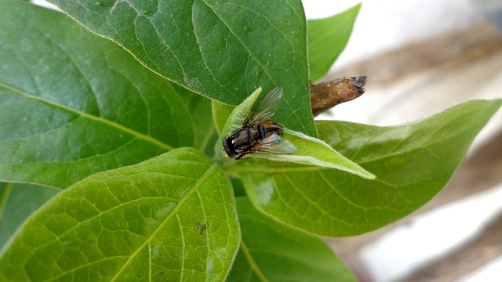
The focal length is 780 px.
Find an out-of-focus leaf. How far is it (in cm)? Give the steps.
Pixel: (329, 40)
Edges: (310, 78), (358, 4)
Span in the image = √((358 − 310)² + (78 − 4)²) = 88 px
Physical span ≈ 1.2 cm
Depth = focal length × physical span / span in the image = 780 × 1.2 / 88 = 10.6 cm
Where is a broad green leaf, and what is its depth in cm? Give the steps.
Pixel: (377, 154)
Edges: (260, 208), (500, 105)
Span in the image = √((500 − 260)² + (208 − 105)²) = 261 px
Physical span ≈ 3.0 cm
Depth = focal length × physical span / span in the image = 780 × 3.0 / 261 = 9.0 cm
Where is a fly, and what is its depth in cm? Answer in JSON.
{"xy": [260, 131], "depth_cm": 8.9}
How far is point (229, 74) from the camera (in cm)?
7.8
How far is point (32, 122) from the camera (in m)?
0.087
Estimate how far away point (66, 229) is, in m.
0.072
